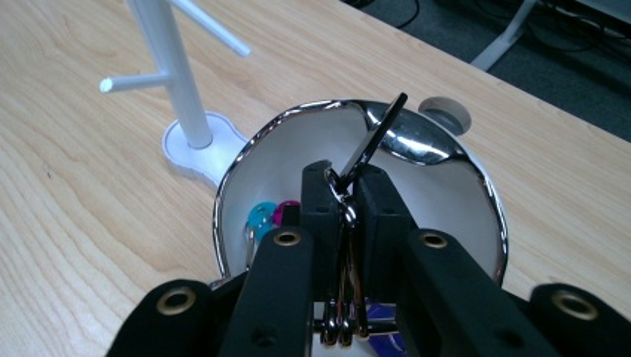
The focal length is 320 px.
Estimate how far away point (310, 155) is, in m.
0.194
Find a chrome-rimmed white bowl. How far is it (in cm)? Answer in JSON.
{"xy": [229, 179], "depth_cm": 15.5}
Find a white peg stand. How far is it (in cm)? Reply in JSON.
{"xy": [174, 73], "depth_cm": 19.3}
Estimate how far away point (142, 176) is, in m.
0.255
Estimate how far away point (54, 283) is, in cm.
21.1
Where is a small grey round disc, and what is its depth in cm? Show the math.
Position in the image: (445, 113)
Edge pixels: (427, 99), (469, 127)
Apparent span = √((469 - 427)² + (127 - 99)²) = 50 px
Real span ≈ 4.8 cm
Distance from the camera = focal length · real span / apparent span = 320 · 4.8 / 50 = 30.7 cm
